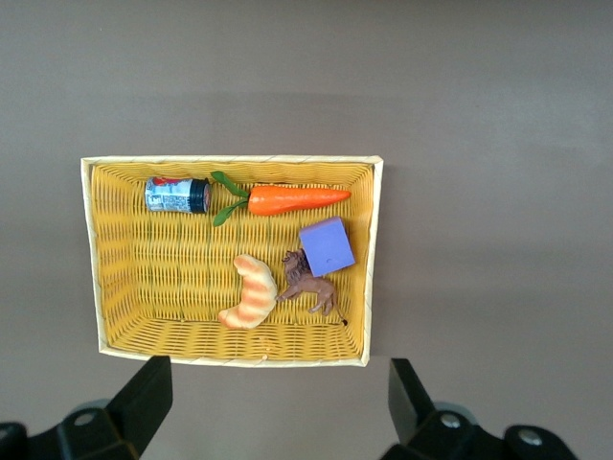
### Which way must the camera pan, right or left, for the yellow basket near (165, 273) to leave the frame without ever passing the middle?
Right.

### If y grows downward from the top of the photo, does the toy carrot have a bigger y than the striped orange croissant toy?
No.

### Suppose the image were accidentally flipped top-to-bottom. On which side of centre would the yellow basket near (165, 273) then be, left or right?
Left.

